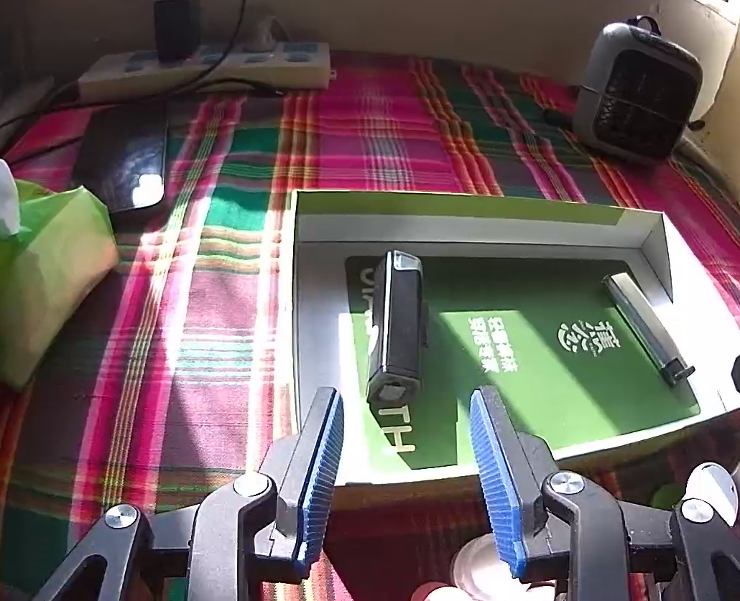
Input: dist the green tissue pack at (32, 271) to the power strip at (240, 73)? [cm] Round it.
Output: Going straight from the green tissue pack at (32, 271) to the power strip at (240, 73) covers 28 cm.
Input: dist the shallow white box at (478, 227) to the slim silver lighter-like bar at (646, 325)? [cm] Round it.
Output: Going straight from the shallow white box at (478, 227) to the slim silver lighter-like bar at (646, 325) covers 11 cm.
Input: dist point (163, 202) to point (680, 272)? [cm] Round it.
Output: Going straight from point (163, 202) to point (680, 272) covers 33 cm.
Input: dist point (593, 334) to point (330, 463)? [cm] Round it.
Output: Going straight from point (593, 334) to point (330, 463) covers 18 cm.
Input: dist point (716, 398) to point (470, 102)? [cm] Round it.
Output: Going straight from point (716, 398) to point (470, 102) covers 35 cm.
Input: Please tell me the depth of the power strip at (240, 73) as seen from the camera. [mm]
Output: Seen from the camera, the power strip at (240, 73) lies at a depth of 356 mm.
